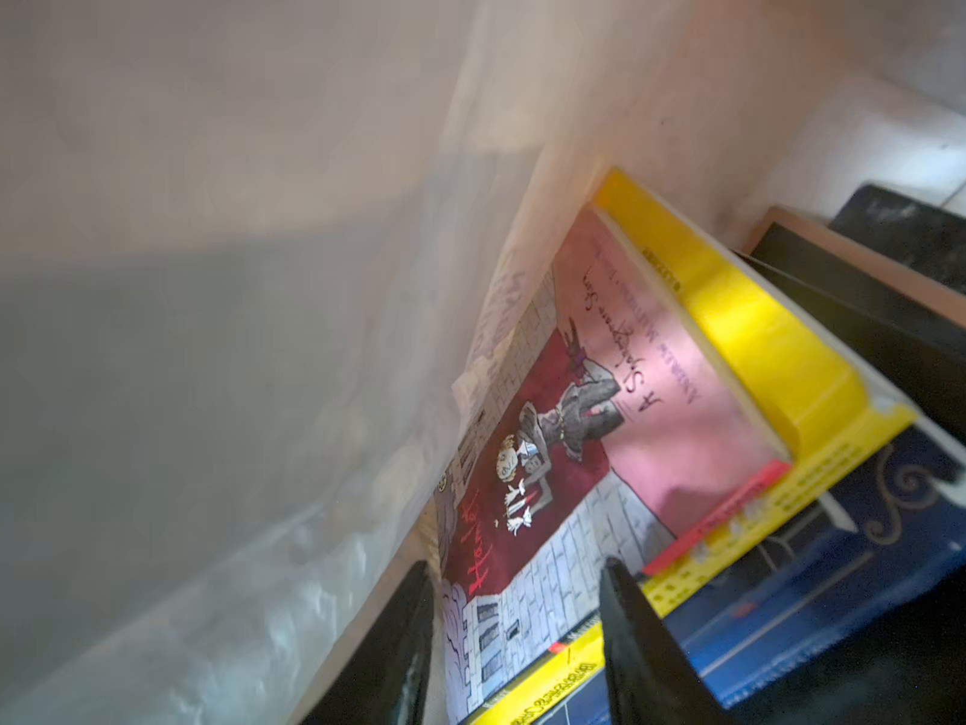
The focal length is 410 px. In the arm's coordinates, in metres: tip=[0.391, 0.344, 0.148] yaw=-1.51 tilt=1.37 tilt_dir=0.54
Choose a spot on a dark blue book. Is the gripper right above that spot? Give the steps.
Dark blue book: at (814, 564)
Spot straight below the gripper: (667, 596)
Gap right in the picture ≈ 0.032 m
Gap up in the picture ≈ 0.004 m
Picture right, in the arm's axes = (cos(yaw), sin(yaw)) = (cos(-1.51), sin(-1.51)) = (0.061, -0.998)
Picture up, in the arm's axes = (-sin(yaw), cos(yaw)) = (0.998, 0.061)
Move = gap right * picture right + gap up * picture up = 0.032 * (0.061, -0.998) + 0.004 * (0.998, 0.061) = (0.006, -0.032) m
Target = tip + move = (0.391, 0.344) + (0.006, -0.032) = (0.397, 0.312) m
Distance to move = sqrt(0.006^2 + (-0.032)^2) = 0.033 m
Lined up (within 0.02 m)? 0.033 >= 0.02, so no
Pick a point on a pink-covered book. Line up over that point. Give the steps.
Pink-covered book: at (564, 439)
Spot straight below the gripper: (667, 596)
Gap right in the picture ≈ -0.011 m
Gap up in the picture ≈ 0.042 m
Picture right, in the arm's axes = (cos(yaw), sin(yaw)) = (cos(-1.51), sin(-1.51)) = (0.061, -0.998)
Picture up, in the arm's axes = (-sin(yaw), cos(yaw)) = (0.998, 0.061)
Move = gap right * picture right + gap up * picture up = -0.011 * (0.061, -0.998) + 0.042 * (0.998, 0.061) = (0.041, 0.014) m
Target = tip + move = (0.391, 0.344) + (0.041, 0.014) = (0.432, 0.358) m
Distance to move = sqrt(0.041^2 + 0.014^2) = 0.043 m
Lined up to begin with (within 0.02 m)? 0.043 >= 0.02, so no
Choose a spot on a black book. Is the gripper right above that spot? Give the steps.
Black book: at (940, 350)
Spot straight below the gripper: (667, 596)
Gap right in the picture ≈ 0.062 m
Gap up in the picture ≈ 0.049 m
Picture right, in the arm's axes = (cos(yaw), sin(yaw)) = (cos(-1.51), sin(-1.51)) = (0.061, -0.998)
Picture up, in the arm's axes = (-sin(yaw), cos(yaw)) = (0.998, 0.061)
Move = gap right * picture right + gap up * picture up = 0.062 * (0.061, -0.998) + 0.049 * (0.998, 0.061) = (0.053, -0.059) m
Target = tip + move = (0.391, 0.344) + (0.053, -0.059) = (0.444, 0.285) m
Distance to move = sqrt(0.053^2 + (-0.059)^2) = 0.079 m
Lined up (within 0.02 m)? 0.079 >= 0.02, so no
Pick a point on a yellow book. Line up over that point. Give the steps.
Yellow book: at (752, 339)
Spot straight below the gripper: (667, 596)
Gap right in the picture ≈ 0.049 m
Gap up in the picture ≈ 0.046 m
Picture right, in the arm's axes = (cos(yaw), sin(yaw)) = (cos(-1.51), sin(-1.51)) = (0.061, -0.998)
Picture up, in the arm's axes = (-sin(yaw), cos(yaw)) = (0.998, 0.061)
Move = gap right * picture right + gap up * picture up = 0.049 * (0.061, -0.998) + 0.046 * (0.998, 0.061) = (0.049, -0.046) m
Target = tip + move = (0.391, 0.344) + (0.049, -0.046) = (0.440, 0.298) m
Distance to move = sqrt(0.049^2 + (-0.046)^2) = 0.067 m
Lined up to begin with (within 0.02 m)? 0.067 >= 0.02, so no
